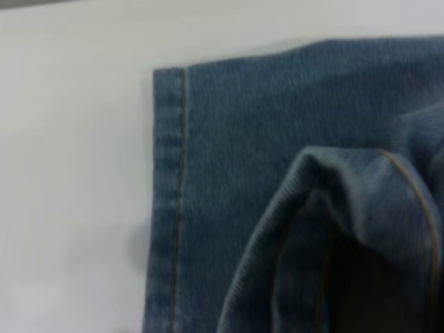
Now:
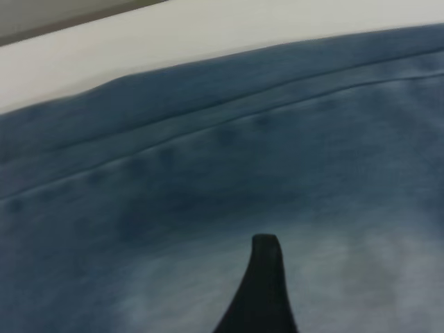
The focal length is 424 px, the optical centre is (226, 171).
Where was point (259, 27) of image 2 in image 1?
[409, 13]
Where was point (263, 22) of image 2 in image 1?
[414, 9]
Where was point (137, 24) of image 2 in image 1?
out of view
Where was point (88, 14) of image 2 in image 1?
out of view
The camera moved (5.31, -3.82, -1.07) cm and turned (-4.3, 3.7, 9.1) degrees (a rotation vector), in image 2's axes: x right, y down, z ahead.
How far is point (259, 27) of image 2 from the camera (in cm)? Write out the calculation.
Same point in image 1: (409, 13)
Lens distortion: small
With the camera's turn undone = (409, 13) rotated by (4.3, -3.7, -9.1) degrees = (353, -45)
Disparity in x = 353 − 259 = 94 px
Pixels from centre = 353 − 226 = 127 px
Depth = (focal length × move right − pixels from centre × move ahead) / disparity = (424 × 5.31 − 127 × (-1.07)) / 94 = (2251.44 − (-135.89)) / 94 = 2387.33 / 94 = 25.4 cm
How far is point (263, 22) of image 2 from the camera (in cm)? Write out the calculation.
Same point in image 1: (414, 9)
Lens distortion: small
With the camera's turn undone = (414, 9) rotated by (4.3, -3.7, -9.1) degrees = (358, -50)
Disparity in x = 358 − 263 = 95 px
Pixels from centre = 358 − 226 = 132 px
Depth = (focal length × move right − pixels from centre × move ahead) / disparity = (424 × 5.31 − 132 × (-1.07)) / 95 = (2251.44 − (-141.24)) / 95 = 2392.68 / 95 = 25.2 cm
